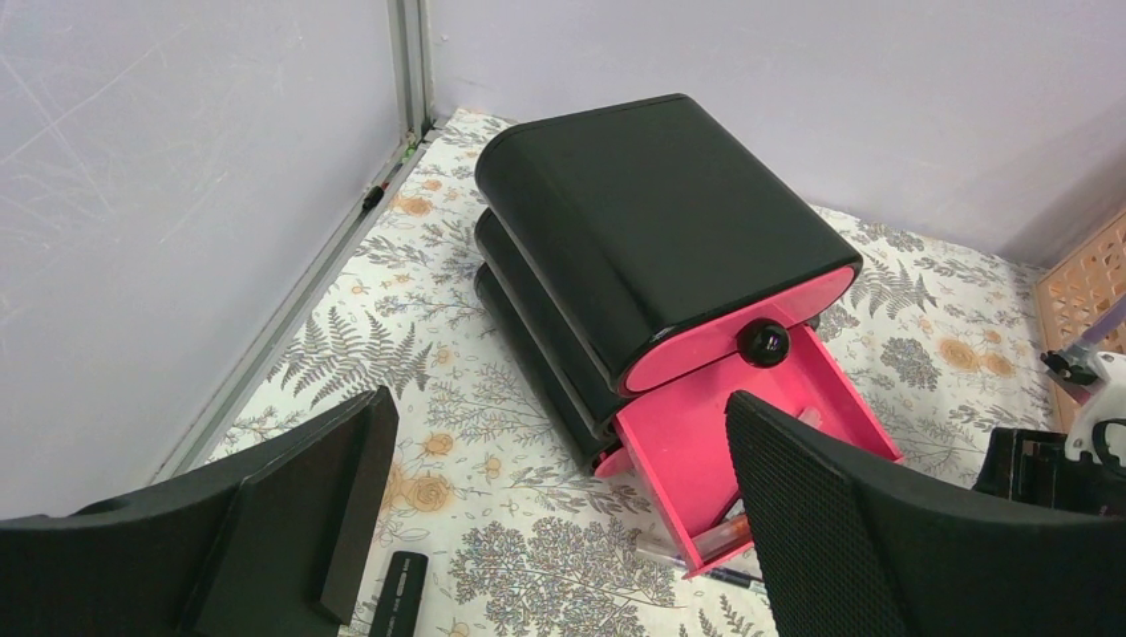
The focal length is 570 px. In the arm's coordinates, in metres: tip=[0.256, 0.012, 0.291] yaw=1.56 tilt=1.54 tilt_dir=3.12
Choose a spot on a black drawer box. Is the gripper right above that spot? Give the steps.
Black drawer box: pixel (664, 226)
Going straight down, the gripper lands at: (504, 621)
Offset right in the picture ~ 0.076 m
Offset up in the picture ~ 0.183 m
Picture right, in the arm's axes = (cos(yaw), sin(yaw)) = (cos(1.56), sin(1.56)) = (0.011, 1.000)
Picture up, in the arm's axes = (-sin(yaw), cos(yaw)) = (-1.000, 0.011)
Move = offset right * picture right + offset up * picture up = 0.076 * (0.011, 1.000) + 0.183 * (-1.000, 0.011) = (-0.182, 0.078) m
Goal = tip + move = (0.256, 0.012) + (-0.182, 0.078) = (0.074, 0.090) m
Distance to move = sqrt((-0.182)**2 + 0.078**2) = 0.198 m
Lined up (within 0.02 m)? 0.198 >= 0.02, so no
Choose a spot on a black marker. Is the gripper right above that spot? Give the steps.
Black marker: pixel (399, 599)
Going straight down, the gripper lands at: (504, 621)
Offset right in the picture ~ -0.067 m
Offset up in the picture ~ 0.008 m
Picture right, in the arm's axes = (cos(yaw), sin(yaw)) = (cos(1.56), sin(1.56)) = (0.011, 1.000)
Picture up, in the arm's axes = (-sin(yaw), cos(yaw)) = (-1.000, 0.011)
Move = offset right * picture right + offset up * picture up = -0.067 * (0.011, 1.000) + 0.008 * (-1.000, 0.011) = (-0.009, -0.067) m
Goal = tip + move = (0.256, 0.012) + (-0.009, -0.067) = (0.247, -0.055) m
Distance to move = sqrt((-0.009)**2 + (-0.067)**2) = 0.068 m
Lined up (within 0.02 m)? 0.068 >= 0.02, so no
